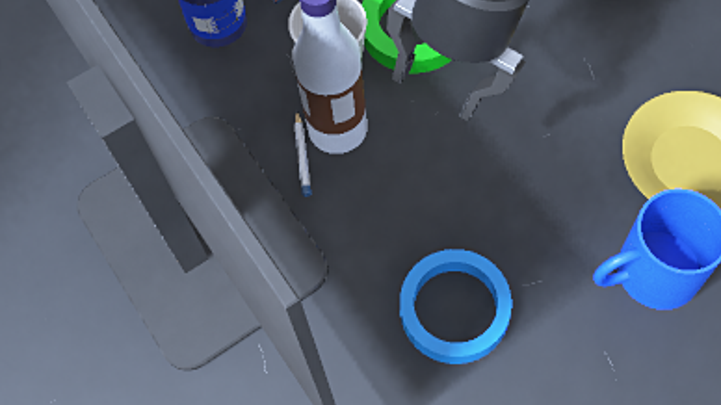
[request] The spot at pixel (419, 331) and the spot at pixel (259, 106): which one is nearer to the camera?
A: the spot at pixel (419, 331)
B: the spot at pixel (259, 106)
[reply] A
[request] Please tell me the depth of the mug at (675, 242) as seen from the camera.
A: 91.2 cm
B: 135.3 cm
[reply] A
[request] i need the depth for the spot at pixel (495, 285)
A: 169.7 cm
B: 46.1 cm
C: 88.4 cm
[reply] C
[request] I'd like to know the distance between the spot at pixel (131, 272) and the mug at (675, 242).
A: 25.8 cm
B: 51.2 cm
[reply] B
